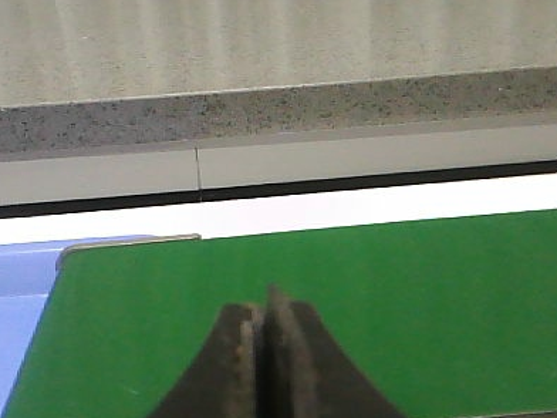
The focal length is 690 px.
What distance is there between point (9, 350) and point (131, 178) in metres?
0.200

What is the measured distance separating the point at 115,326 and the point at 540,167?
1.366 feet

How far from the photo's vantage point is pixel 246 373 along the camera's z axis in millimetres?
92

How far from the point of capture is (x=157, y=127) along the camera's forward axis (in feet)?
1.802

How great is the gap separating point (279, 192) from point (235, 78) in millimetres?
103

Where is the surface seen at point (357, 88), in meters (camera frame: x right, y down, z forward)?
(0.062, -0.094, 0.545)

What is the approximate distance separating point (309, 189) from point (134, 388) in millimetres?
332

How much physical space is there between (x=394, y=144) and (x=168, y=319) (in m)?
0.309

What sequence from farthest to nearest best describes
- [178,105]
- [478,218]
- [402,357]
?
[178,105], [478,218], [402,357]

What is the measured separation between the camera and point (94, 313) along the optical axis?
0.334 metres

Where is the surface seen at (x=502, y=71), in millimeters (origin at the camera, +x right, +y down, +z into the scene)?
(173, -106, 544)

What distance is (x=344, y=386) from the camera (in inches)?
3.44

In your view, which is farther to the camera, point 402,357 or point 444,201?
point 444,201

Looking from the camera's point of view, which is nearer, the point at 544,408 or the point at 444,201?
the point at 544,408

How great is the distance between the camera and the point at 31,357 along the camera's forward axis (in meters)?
0.308

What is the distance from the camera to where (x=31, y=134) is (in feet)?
1.787

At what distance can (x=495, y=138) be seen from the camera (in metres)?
0.583

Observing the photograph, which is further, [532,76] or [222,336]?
[532,76]

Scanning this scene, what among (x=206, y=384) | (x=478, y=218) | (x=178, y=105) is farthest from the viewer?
(x=178, y=105)

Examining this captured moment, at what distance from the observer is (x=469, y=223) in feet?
1.269

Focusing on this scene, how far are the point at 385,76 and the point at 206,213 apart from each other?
179 mm

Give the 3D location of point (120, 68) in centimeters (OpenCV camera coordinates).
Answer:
(-13.9, -12.3, 60.6)

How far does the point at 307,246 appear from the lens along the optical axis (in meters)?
0.376
